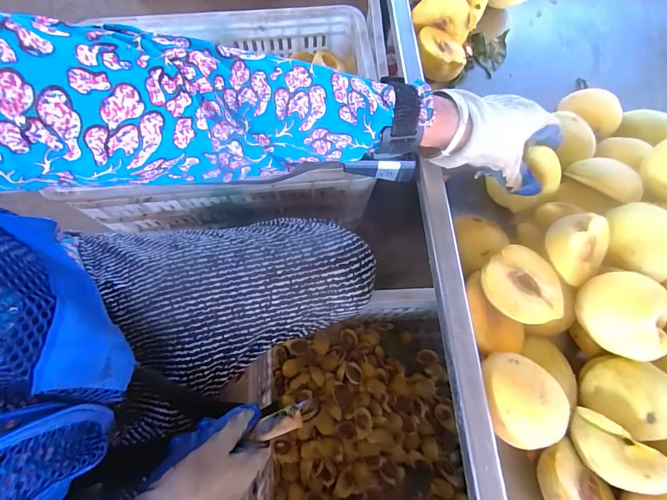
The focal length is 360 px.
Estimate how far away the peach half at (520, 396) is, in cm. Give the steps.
Edge pixels: (524, 356), (524, 451)
True span ≈ 7.3 cm
Span in pixels = 451 - 356 = 95 px
Depth = focal length * true span / span in pixels = 360 * 7.3 / 95 = 27.7 cm
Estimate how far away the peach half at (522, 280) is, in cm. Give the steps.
Edge pixels: (481, 285), (562, 285)
True span ≈ 7.1 cm
Span in pixels = 562 - 481 = 81 px
Depth = focal length * true span / span in pixels = 360 * 7.1 / 81 = 31.6 cm
